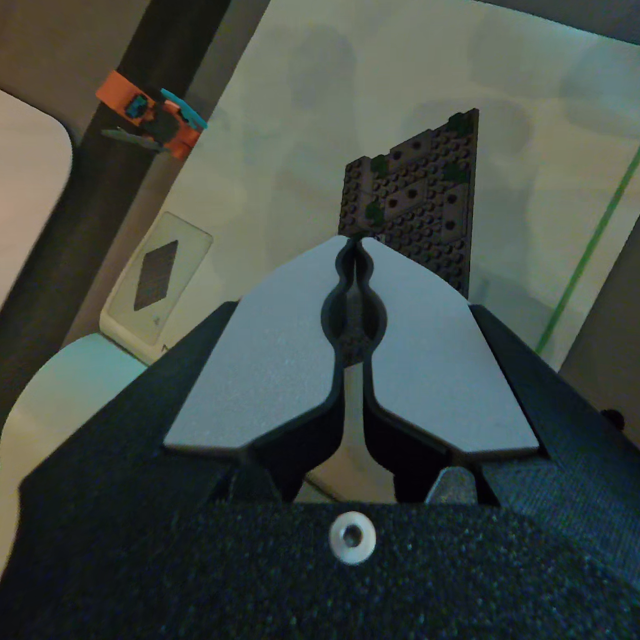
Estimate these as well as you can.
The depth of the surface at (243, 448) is 68 millimetres.
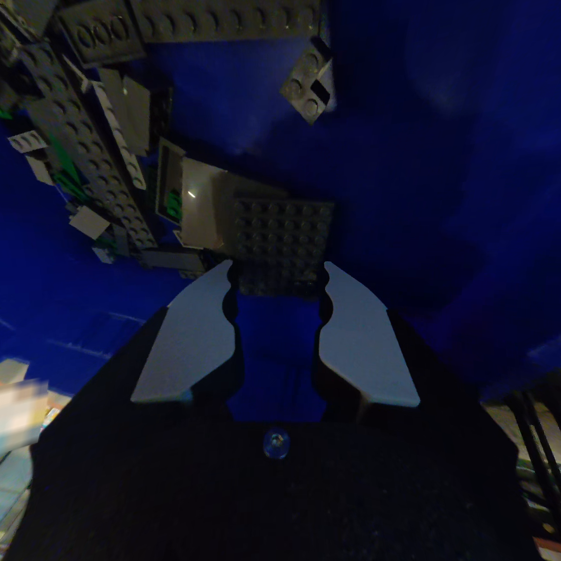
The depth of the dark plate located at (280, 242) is 124 millimetres.
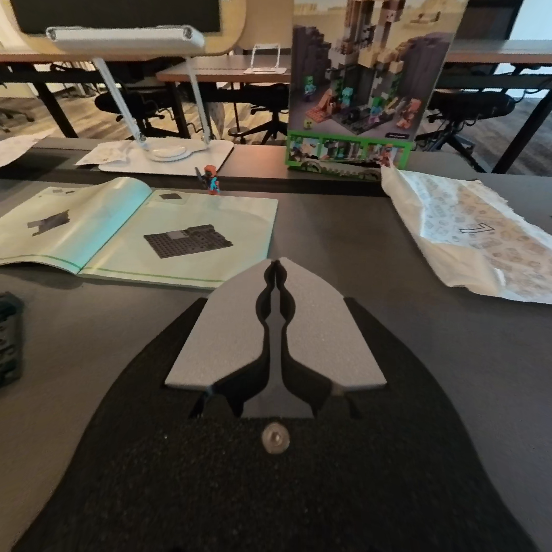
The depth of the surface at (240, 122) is 2845 millimetres.
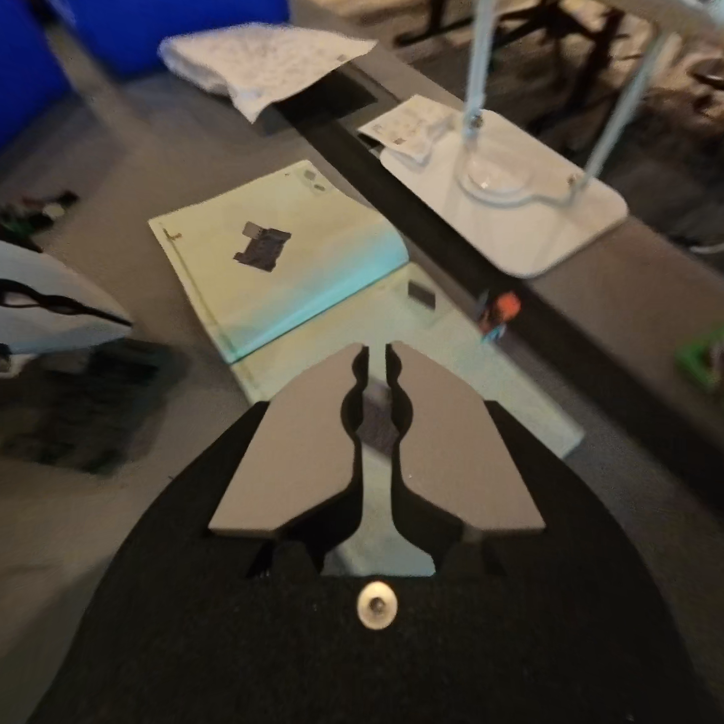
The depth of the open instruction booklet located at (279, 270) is 283 millimetres.
